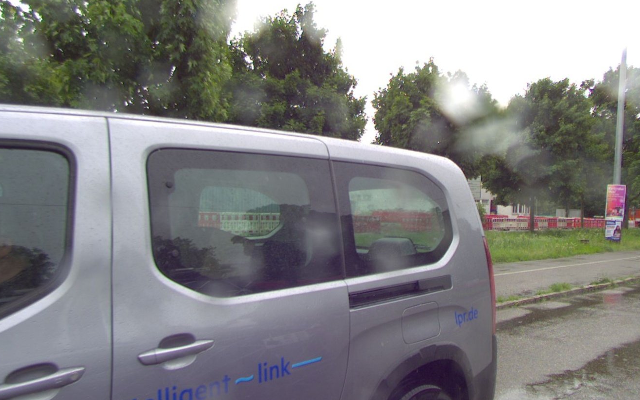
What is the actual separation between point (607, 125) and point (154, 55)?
43.1m

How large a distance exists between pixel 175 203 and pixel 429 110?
37.9 ft

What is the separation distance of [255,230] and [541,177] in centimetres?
3144

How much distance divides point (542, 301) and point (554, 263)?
6.24 meters

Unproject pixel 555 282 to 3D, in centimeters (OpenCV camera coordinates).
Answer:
(510, 172, 1034)

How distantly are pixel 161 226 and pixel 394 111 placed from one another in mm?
11728

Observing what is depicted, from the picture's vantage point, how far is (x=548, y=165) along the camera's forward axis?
31529 millimetres

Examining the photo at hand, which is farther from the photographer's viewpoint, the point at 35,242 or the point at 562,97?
the point at 562,97

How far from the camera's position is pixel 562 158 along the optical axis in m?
30.8

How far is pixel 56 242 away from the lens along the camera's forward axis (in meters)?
1.35

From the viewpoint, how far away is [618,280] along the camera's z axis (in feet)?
36.9

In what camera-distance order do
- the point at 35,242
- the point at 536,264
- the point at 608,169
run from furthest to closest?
the point at 608,169 → the point at 536,264 → the point at 35,242

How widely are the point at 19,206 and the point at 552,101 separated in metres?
33.6

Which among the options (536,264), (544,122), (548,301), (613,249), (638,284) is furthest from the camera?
(544,122)

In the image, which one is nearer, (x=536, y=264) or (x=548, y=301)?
(x=548, y=301)

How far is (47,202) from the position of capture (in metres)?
1.37

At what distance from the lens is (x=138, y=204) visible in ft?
5.12

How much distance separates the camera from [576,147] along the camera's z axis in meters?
31.2

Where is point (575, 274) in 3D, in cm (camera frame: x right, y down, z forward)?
(626, 176, 1164)

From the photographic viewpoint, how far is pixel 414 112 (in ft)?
41.5

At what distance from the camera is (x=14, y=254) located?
153 cm

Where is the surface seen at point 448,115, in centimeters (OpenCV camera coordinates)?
(356, -226, 1344)

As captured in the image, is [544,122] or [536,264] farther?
[544,122]
